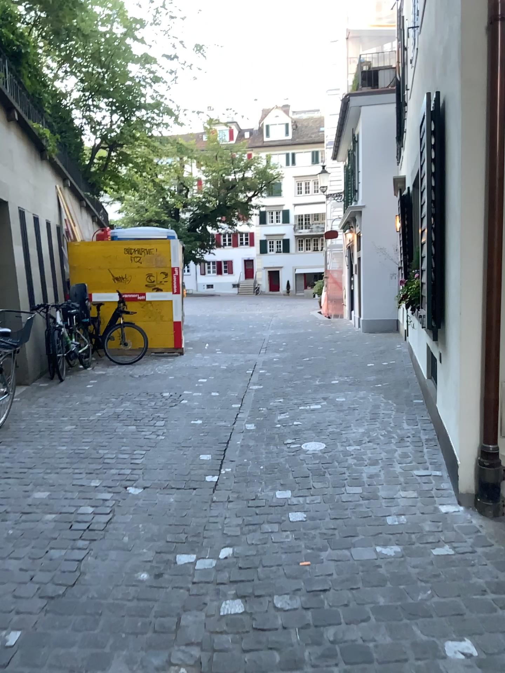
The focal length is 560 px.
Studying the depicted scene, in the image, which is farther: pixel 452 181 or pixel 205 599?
pixel 452 181

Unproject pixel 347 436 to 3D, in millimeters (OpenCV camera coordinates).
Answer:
(760, 851, 4445)

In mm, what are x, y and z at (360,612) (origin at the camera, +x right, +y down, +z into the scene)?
(416, 1083, 2141)

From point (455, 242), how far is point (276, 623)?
2.04 meters

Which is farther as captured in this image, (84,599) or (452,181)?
(452,181)

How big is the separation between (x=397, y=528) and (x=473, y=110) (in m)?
2.13

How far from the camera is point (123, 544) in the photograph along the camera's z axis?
2787 mm

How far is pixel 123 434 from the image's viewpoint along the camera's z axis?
480 cm

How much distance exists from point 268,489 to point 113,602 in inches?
54.3

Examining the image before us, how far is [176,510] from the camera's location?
3.21 meters

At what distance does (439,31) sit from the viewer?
3.62 m

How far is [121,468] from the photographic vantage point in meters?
3.93

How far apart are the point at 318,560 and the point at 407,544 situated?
440mm

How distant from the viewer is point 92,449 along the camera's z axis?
4.35m

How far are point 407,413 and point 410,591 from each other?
285cm

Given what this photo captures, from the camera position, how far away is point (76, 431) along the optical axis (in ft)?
15.9

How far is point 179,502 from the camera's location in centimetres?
333

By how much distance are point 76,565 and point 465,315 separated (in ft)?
7.36

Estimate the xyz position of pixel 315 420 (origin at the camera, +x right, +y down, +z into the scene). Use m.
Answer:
(0.57, 0.82, 5.00)

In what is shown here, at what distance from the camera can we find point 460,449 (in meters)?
3.01
